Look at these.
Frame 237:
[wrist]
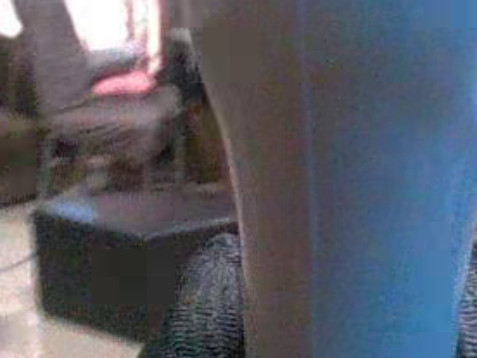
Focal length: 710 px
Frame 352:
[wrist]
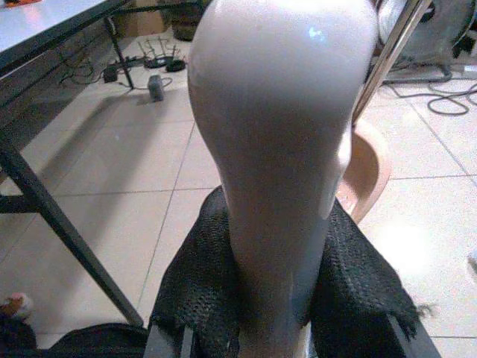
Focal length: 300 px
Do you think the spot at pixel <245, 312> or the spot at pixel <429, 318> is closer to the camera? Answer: the spot at pixel <245, 312>
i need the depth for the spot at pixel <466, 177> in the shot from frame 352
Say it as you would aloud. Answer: one thousand thirty-five millimetres
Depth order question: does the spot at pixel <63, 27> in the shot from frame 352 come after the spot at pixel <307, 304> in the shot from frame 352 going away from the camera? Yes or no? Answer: yes
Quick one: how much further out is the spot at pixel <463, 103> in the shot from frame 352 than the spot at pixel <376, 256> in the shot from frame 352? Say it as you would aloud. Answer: one thousand three hundred eight millimetres
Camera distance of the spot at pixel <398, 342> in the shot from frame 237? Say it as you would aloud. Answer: fifty-six millimetres
